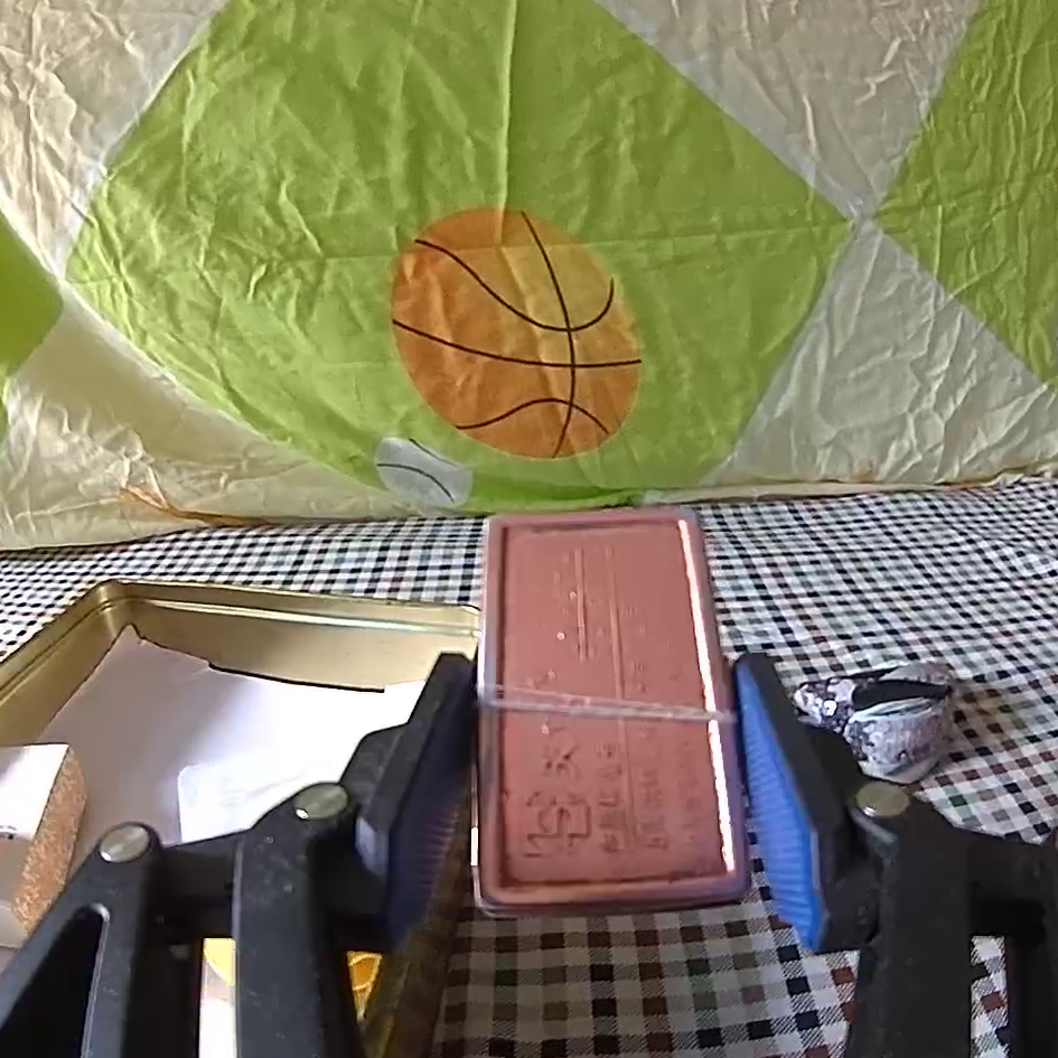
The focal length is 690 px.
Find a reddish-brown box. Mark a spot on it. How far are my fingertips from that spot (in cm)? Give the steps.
Where the fingertips would meet: pixel (600, 675), depth ≈ 13.1 cm
Reddish-brown box: pixel (606, 805), depth ≈ 9.8 cm
Forward = object depth − fingertip depth = 9.8 − 13.1 = -3.3 cm
Right of the fingertips ≈ 0.1 cm
Down from the fingertips ≈ 1.3 cm
Distance = √(forward² + right² + down²) = √((-3.3)² + 0.1² + 1.3²) = 3.5 cm
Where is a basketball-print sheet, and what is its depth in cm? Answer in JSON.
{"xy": [232, 122], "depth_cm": 32.1}
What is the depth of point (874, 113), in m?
0.399
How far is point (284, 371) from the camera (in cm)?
39.0
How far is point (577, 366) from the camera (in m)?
0.419
